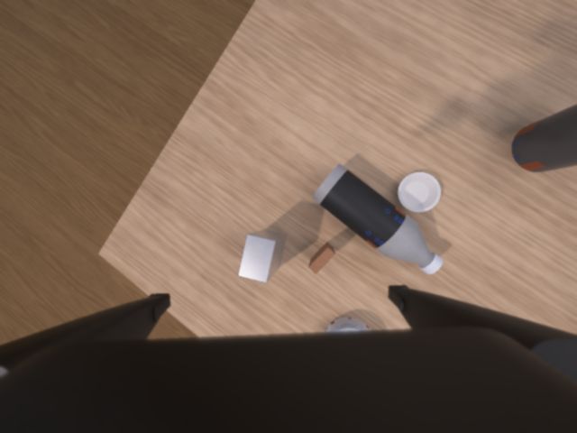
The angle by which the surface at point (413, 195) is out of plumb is 90 degrees.
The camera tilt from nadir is 8 degrees.
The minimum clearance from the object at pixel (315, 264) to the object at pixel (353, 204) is 4.0cm.
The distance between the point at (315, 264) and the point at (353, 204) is 10.1cm.
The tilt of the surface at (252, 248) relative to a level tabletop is 0 degrees.
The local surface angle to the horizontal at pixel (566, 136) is 90 degrees.
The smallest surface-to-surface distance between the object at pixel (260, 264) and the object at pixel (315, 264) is 4.9cm.
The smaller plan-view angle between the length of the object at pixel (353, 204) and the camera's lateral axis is 39 degrees.
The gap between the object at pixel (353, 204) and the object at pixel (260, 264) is 7.5cm.
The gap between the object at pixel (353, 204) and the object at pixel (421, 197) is 1.6cm.
